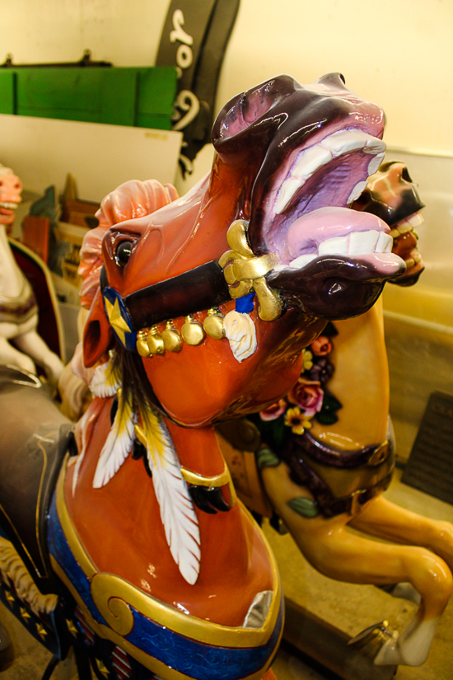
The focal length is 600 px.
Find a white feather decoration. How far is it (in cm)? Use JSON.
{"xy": [172, 497], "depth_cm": 87.6}
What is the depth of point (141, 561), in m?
0.940
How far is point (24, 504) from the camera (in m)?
1.164
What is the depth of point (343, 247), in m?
0.591
